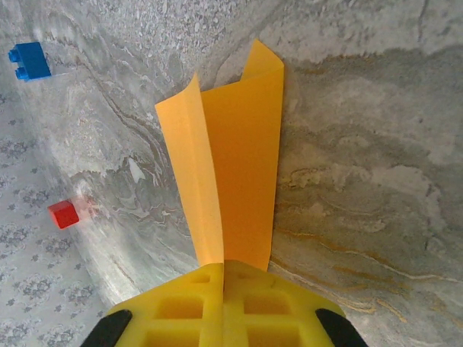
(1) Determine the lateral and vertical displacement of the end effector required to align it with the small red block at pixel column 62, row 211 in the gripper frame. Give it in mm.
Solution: Left: 244 millimetres; down: 190 millimetres.
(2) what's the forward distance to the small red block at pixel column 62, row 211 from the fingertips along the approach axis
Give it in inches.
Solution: 12.4 inches.
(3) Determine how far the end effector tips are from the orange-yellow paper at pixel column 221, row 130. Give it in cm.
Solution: 4.6 centimetres.
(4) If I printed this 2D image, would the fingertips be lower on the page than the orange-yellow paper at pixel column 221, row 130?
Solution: Yes.
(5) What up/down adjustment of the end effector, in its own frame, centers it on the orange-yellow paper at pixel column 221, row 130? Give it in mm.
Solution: Up: 42 millimetres.
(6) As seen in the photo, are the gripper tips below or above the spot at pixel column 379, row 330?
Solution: Above.
